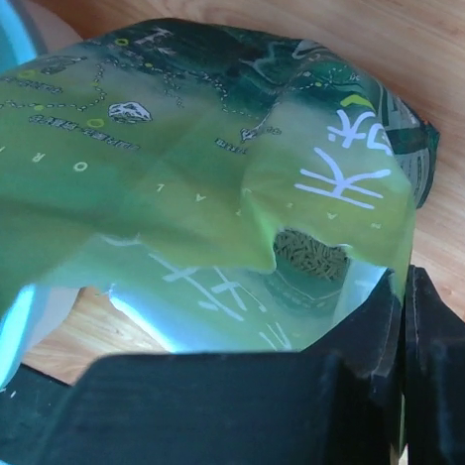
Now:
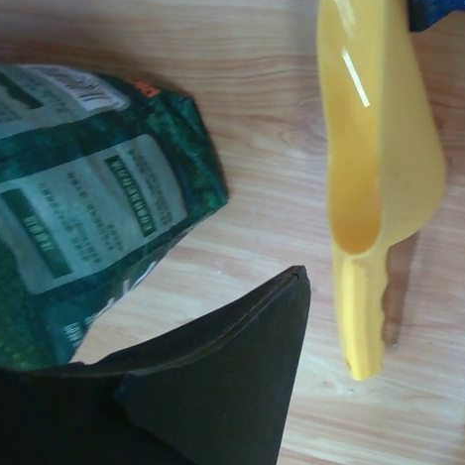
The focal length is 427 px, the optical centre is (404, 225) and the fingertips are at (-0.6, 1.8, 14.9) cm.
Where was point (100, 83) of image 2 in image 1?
[406, 108]
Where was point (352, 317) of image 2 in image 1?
out of view
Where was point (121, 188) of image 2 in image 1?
[417, 178]
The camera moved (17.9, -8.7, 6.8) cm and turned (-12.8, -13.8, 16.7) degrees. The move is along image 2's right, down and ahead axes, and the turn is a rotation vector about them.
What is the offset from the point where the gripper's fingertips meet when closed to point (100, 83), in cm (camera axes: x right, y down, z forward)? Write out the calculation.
In image 1: (406, 108)
Lens distortion: small
Without the rotation = (406, 108) rotated by (12.8, 13.8, -16.7) degrees = (462, -17)
Disparity in x = 462 − 100 = 362 px
Pixels from centre = 462 − 404 = 58 px
Depth = (focal length × move right − pixels from centre × move ahead) / disparity = (427 × 17.9 − 58 × 6.8) / 362 = (7643.3 − 394.4) / 362 = 7248.9 / 362 = 20.0 cm
Right of the camera ≈ -14.4 cm
Down from the camera ≈ -6.7 cm
From the fingertips = (right, down, depth) − fingertips = (-14.4, -6.7, 20.0) − (-0.6, 1.8, 14.9) = (-13.8, -8.5, 5.1) cm
Between the fingers? no
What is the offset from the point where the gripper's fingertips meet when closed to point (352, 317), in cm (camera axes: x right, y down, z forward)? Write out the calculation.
In image 1: out of view, so can't triangulate
Estimated depth ≈ 22.1 cm
Right of the camera = (x − centre x) × depth / focal length = (352 − 404) × 22.1 / 427 = -2.7 cm
Down from the camera = (y − centre y) × depth / focal length = (317 − 225) × 22.1 / 427 = 4.8 cm
From the fingertips = (right, down, depth) − fingertips = (-2.7, 4.8, 22.1) − (-0.6, 1.8, 14.9) = (-2.1, 3.0, 7.2) cm
Between the fingers? no
